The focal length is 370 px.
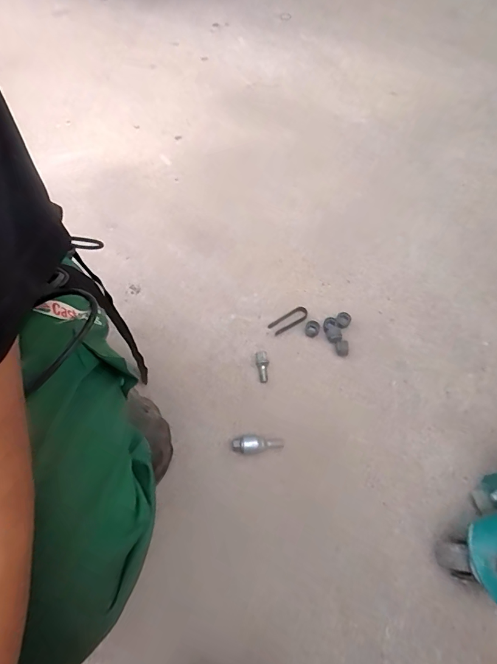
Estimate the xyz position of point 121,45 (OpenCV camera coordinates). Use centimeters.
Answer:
(-40.1, -90.5, 112.0)

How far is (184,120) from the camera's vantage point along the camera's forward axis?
961 millimetres

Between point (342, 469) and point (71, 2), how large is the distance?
5.419 ft

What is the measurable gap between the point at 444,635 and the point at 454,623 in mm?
18

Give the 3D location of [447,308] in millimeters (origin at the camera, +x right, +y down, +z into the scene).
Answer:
(371, -45, 677)

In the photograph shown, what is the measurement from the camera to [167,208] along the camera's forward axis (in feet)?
2.659

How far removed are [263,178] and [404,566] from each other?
2.580 feet

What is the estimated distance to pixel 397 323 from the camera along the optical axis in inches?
26.40

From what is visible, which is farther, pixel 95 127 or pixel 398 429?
pixel 95 127

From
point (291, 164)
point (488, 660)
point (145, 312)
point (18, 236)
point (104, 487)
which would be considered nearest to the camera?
point (18, 236)

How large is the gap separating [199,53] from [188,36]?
0.171 m

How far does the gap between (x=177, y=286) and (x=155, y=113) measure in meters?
0.584

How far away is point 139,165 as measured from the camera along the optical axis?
0.885 m

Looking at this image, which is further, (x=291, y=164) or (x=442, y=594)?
(x=291, y=164)

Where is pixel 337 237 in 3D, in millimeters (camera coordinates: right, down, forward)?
(189, -203, 769)

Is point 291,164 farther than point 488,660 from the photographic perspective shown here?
Yes

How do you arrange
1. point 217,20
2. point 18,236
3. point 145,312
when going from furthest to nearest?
1. point 217,20
2. point 145,312
3. point 18,236

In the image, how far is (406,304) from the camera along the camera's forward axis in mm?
686

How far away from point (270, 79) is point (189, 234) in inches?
23.42

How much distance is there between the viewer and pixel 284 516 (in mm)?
538

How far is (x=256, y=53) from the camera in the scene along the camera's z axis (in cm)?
107.7

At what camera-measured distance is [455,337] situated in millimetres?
649

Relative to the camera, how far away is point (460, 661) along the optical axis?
45.6 cm
